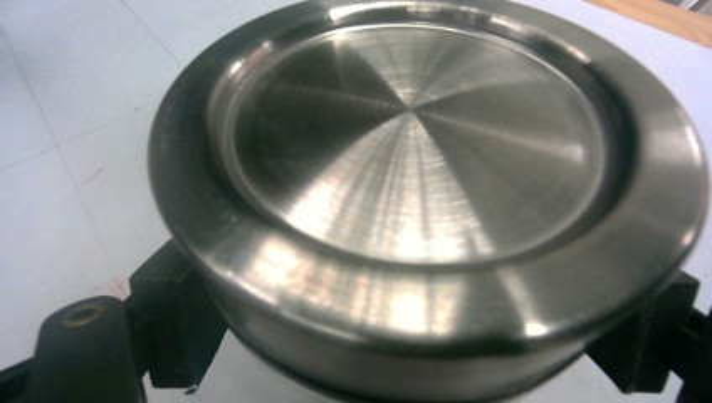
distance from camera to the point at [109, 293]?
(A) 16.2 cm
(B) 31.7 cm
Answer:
A
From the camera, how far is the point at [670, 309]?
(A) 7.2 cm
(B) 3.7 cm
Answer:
A
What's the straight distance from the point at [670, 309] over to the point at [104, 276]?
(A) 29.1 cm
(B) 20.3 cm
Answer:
B
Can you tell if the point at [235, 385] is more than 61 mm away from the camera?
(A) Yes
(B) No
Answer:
A
